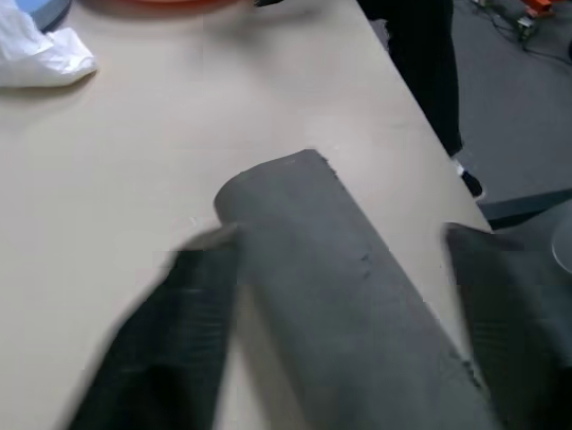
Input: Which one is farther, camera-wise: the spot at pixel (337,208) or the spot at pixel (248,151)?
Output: the spot at pixel (248,151)
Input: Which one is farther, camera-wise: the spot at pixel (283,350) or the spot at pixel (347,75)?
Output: the spot at pixel (347,75)
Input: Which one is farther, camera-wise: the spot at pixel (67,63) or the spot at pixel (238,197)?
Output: the spot at pixel (67,63)
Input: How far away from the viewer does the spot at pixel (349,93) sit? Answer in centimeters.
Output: around 27.0cm
